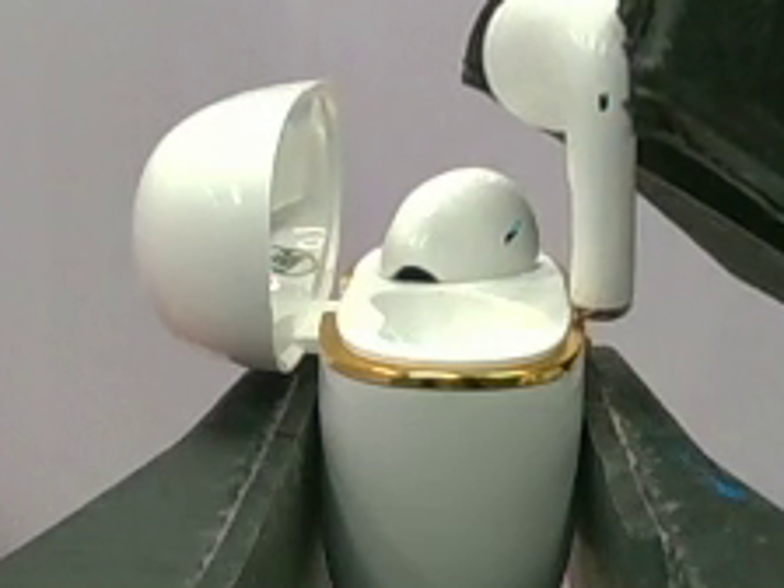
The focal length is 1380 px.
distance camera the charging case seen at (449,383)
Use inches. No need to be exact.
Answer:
around 4 in
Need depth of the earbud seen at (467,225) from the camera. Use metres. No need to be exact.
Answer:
around 0.12 m
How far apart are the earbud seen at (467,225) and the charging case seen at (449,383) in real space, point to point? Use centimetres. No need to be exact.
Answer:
around 2 cm
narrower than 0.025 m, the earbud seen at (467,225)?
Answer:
yes
